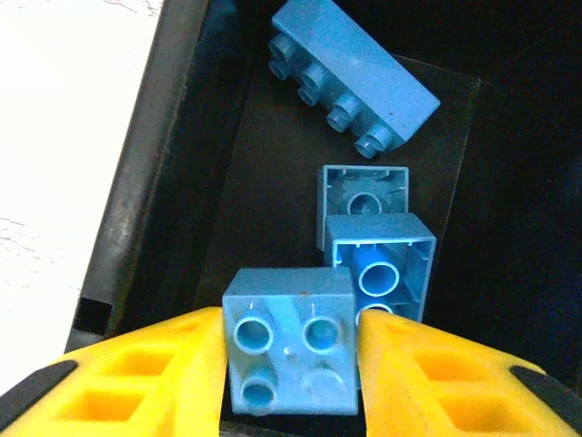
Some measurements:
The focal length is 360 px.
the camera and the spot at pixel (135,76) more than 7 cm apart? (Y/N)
Y

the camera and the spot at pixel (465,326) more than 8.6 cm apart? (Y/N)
Y

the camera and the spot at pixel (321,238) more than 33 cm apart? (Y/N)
N

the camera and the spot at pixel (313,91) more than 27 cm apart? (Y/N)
N

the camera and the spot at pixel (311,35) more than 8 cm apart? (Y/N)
Y

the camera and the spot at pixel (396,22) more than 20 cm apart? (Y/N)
N

